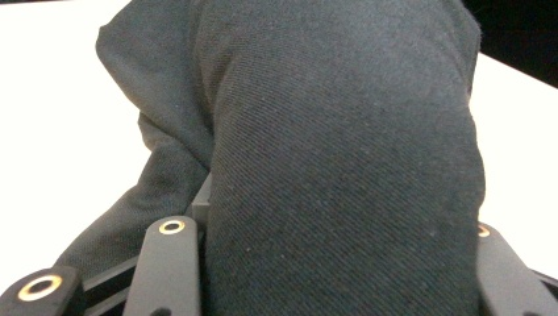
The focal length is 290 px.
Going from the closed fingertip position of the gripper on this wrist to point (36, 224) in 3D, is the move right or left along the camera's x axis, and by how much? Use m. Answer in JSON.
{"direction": "left", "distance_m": 0.124}

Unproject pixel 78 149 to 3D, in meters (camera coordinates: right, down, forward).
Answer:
(-0.119, -0.005, 0.168)

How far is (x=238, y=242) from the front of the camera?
0.058m

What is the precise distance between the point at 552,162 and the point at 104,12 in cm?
43.0

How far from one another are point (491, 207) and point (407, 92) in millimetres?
156

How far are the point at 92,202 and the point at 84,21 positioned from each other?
0.239m

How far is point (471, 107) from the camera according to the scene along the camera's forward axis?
0.246 meters

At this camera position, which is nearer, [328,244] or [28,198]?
[328,244]

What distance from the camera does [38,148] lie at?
0.166 metres

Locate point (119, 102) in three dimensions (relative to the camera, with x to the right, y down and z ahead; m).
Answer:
(-0.114, -0.040, 0.202)

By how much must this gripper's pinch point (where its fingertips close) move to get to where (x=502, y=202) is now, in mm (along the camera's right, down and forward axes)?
(126, 19, 58)

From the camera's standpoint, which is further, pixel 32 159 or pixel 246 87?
pixel 32 159

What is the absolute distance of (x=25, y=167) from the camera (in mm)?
155

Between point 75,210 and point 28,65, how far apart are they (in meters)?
0.162

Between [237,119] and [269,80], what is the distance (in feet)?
0.036

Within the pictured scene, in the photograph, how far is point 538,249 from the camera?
0.495 feet

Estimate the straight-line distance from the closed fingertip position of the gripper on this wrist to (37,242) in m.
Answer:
0.123

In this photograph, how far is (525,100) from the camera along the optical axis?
0.857 feet

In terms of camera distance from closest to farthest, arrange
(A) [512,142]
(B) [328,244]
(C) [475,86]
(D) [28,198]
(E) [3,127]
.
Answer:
(B) [328,244], (D) [28,198], (E) [3,127], (A) [512,142], (C) [475,86]

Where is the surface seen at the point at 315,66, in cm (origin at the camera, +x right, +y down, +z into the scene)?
(0.8, -1.9, 6.0)

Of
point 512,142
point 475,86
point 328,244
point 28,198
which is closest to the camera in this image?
point 328,244

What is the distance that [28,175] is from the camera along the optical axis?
0.152m

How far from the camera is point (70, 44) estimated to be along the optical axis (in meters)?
0.253

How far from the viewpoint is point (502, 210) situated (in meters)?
0.168

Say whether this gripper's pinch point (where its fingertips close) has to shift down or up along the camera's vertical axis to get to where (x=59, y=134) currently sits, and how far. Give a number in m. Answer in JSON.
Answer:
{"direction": "up", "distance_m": 0.022}

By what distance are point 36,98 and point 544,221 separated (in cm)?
33.4
